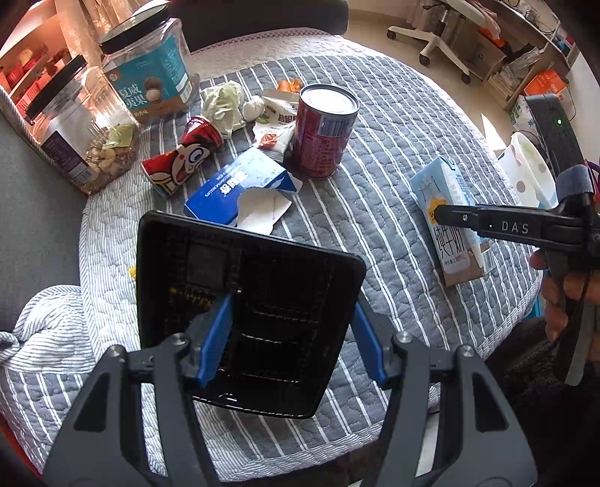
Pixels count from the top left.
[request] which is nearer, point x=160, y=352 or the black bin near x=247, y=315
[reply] point x=160, y=352
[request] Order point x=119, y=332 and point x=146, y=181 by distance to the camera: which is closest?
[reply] point x=119, y=332
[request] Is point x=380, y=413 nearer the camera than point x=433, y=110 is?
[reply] yep
